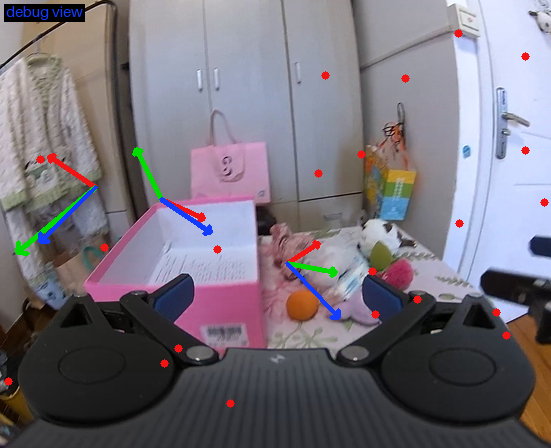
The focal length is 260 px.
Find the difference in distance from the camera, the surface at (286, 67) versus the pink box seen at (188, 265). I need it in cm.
52.4 cm

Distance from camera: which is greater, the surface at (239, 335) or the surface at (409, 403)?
the surface at (239, 335)

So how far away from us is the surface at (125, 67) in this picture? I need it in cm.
100.4 cm

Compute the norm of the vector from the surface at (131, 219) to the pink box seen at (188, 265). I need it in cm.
96.9 cm

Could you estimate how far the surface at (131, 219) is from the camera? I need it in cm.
123.8 cm

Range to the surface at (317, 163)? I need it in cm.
119.5 cm

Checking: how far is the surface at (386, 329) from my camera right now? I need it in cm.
7.0 cm

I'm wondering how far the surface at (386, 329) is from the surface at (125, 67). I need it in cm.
147.1 cm

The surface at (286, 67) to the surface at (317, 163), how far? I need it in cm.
46.2 cm

